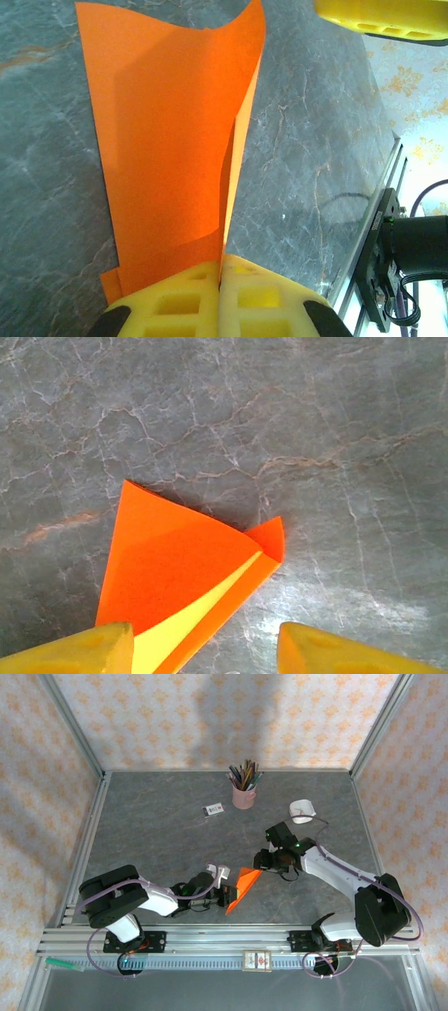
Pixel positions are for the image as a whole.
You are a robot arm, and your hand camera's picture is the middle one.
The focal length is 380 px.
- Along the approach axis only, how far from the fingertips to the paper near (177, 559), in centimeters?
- Around 6.3 centimeters to go.
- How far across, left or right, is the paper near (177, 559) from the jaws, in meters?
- Around 0.012 meters left.
